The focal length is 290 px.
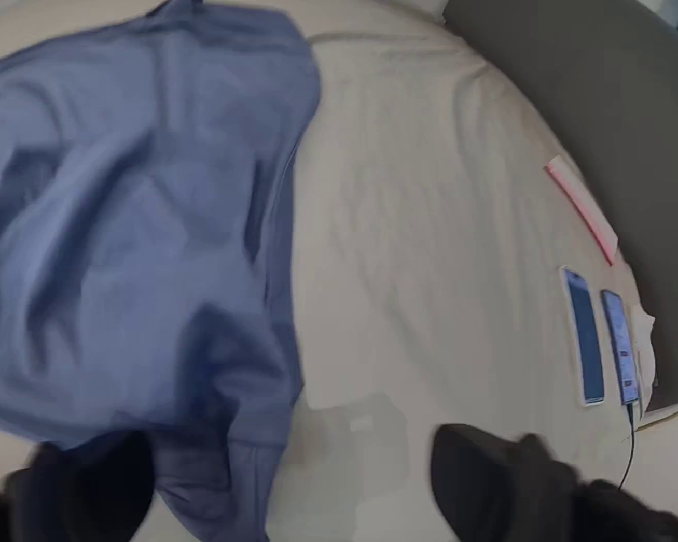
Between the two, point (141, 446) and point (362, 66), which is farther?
point (362, 66)

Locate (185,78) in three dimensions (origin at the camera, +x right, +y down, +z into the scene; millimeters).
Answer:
(-123, -173, 199)

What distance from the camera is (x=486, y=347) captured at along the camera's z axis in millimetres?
193

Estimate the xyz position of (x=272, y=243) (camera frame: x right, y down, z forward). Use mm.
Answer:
(-39, -17, 170)

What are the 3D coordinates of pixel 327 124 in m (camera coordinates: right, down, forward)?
(-0.006, -0.121, 0.227)

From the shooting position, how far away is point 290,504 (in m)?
0.110

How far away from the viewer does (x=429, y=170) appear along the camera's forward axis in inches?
9.89

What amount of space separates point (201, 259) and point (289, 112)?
139mm

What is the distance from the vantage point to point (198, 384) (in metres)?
0.157

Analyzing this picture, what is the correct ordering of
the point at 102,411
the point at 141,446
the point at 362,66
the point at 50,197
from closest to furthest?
the point at 141,446
the point at 102,411
the point at 50,197
the point at 362,66

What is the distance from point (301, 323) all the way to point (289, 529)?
10.9 centimetres

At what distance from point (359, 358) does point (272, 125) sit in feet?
0.576

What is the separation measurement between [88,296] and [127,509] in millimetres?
149

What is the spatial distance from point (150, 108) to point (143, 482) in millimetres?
316

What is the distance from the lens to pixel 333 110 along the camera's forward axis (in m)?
0.241

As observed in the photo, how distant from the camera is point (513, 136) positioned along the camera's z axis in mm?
414

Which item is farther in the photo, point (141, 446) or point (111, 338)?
point (111, 338)

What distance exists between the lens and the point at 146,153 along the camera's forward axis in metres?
0.213

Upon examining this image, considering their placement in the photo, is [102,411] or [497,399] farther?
[497,399]

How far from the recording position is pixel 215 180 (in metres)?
0.221

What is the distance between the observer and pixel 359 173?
0.702 ft

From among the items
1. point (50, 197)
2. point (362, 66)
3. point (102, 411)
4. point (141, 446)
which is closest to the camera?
point (141, 446)

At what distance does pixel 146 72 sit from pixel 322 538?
36.9 cm
